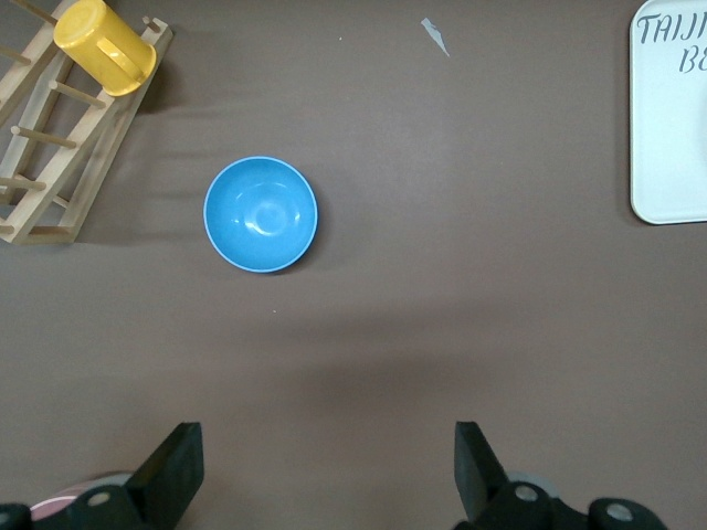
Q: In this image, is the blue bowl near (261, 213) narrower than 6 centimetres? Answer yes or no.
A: no
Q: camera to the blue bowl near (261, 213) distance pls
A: Looks like 0.543 metres.
